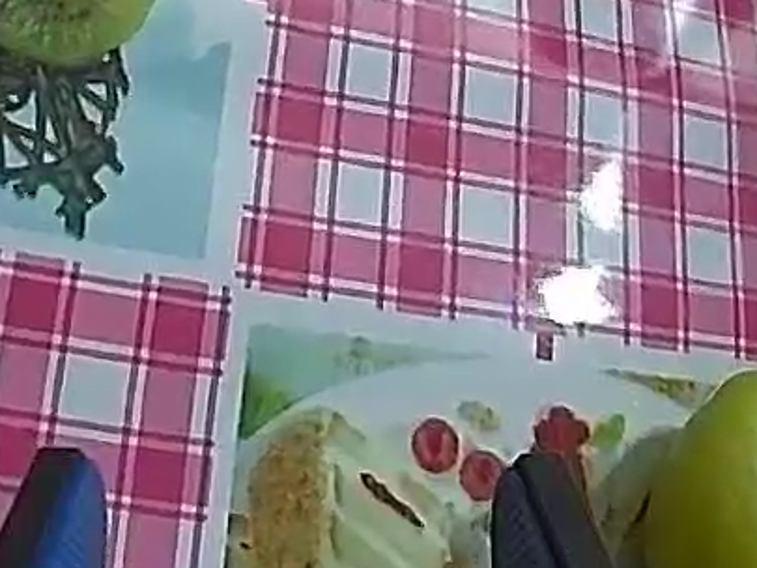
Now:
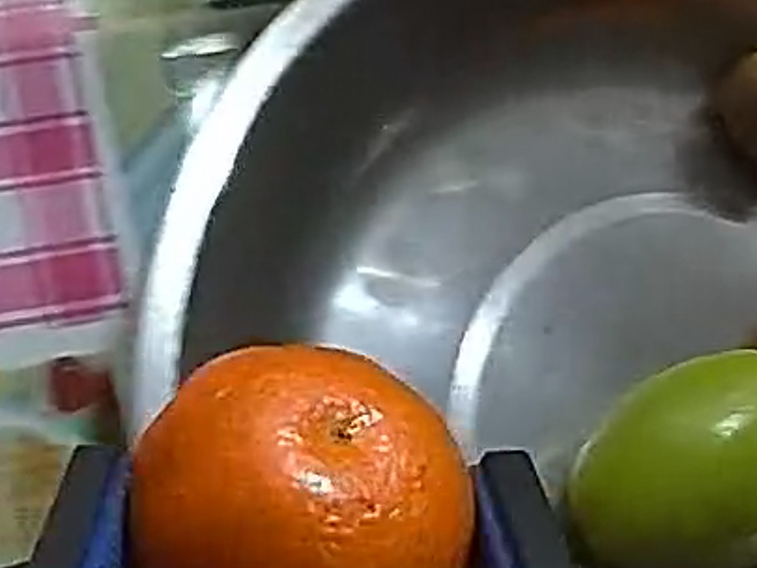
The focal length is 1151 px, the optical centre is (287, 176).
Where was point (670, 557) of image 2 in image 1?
out of view
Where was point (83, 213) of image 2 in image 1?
out of view
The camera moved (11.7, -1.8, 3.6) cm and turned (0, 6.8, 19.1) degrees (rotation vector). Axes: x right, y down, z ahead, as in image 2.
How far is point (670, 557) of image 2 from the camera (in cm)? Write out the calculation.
Same point in image 1: out of view, so can't triangulate
Estimated depth ≈ 18.0 cm
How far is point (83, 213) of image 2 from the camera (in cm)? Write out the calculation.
Same point in image 1: out of view, so can't triangulate
Estimated depth ≈ 21.3 cm
